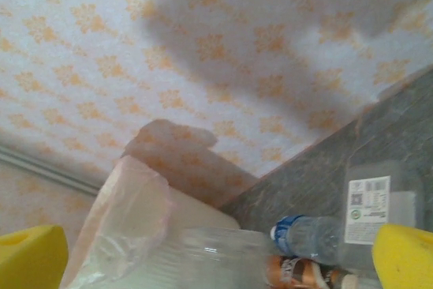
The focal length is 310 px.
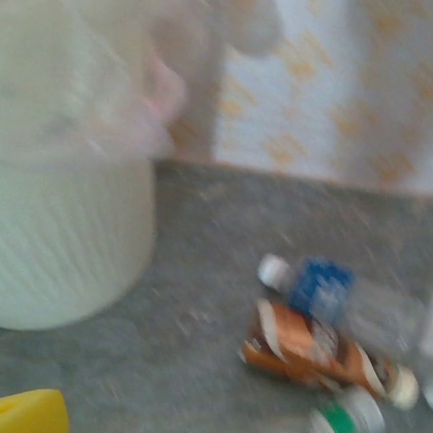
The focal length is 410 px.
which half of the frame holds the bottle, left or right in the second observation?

Right

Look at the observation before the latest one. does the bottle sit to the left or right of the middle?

Right

